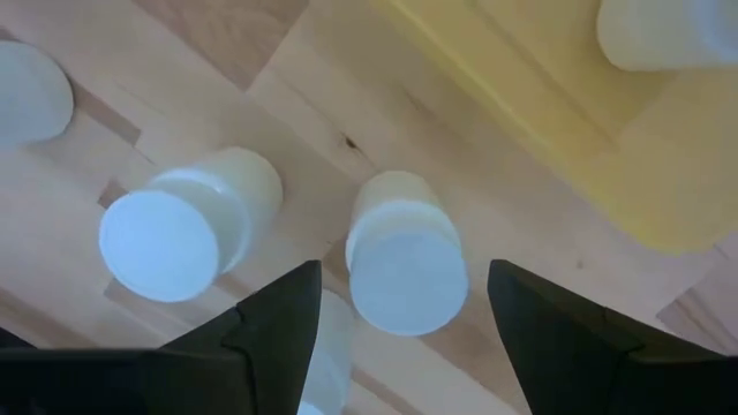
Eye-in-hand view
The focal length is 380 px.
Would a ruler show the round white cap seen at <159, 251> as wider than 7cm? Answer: nope
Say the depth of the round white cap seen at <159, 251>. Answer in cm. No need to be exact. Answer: 11
